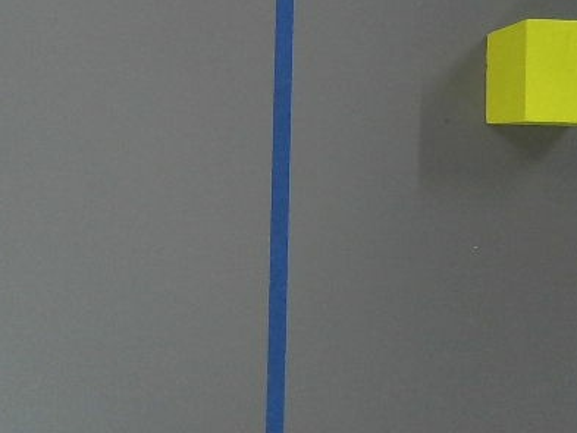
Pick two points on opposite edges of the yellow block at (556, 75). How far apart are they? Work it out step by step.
True size: about 5.1 cm
Opposite edges: (556, 19), (556, 124)
Size in pixels = 124 - 19 = 105 px
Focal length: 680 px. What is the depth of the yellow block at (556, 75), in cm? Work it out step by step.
Depth = focal length * true size / size in pixels = 680 * 5.1 / 105 = 33.0 cm
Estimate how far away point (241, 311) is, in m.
0.379
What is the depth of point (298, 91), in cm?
38.1
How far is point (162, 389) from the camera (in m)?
0.378
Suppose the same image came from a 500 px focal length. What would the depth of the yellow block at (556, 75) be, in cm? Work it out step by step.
Depth = focal length * true size / size in pixels = 500 * 5.1 / 105 = 24.3 cm
